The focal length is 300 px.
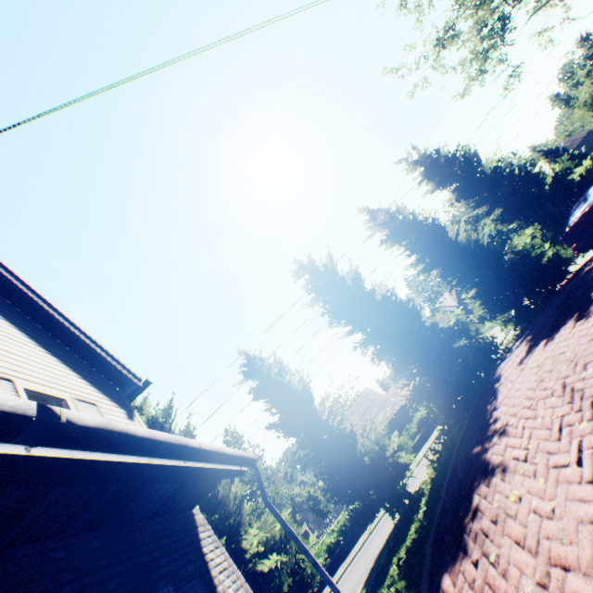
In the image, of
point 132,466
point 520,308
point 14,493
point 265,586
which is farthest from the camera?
point 520,308

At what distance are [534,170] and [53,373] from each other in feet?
316

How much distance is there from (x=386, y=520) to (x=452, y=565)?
63.3ft

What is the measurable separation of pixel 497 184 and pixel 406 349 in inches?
478

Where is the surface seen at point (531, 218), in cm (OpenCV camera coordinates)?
(1319, -440, 1666)

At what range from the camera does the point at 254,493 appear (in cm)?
7662

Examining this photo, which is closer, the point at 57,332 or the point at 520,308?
the point at 57,332

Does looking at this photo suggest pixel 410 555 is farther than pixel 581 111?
No

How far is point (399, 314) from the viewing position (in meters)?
14.1

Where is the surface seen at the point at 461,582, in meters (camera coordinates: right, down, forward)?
(1.88, 3.26, 3.38)

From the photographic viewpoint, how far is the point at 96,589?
2.99 meters

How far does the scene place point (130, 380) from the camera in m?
7.44

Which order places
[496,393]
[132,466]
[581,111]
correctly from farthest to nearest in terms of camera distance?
[581,111]
[496,393]
[132,466]

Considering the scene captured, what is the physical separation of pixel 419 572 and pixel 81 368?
24.6 feet

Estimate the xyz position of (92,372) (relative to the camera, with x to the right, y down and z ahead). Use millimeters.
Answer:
(-4786, 1791, 6945)

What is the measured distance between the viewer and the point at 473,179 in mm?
17125

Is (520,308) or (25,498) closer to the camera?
(25,498)

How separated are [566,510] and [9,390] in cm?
672

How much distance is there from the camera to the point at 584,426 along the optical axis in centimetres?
322

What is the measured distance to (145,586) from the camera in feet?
11.5

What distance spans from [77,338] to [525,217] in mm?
21402

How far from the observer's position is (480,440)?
5910 mm

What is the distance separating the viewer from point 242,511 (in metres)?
11.3
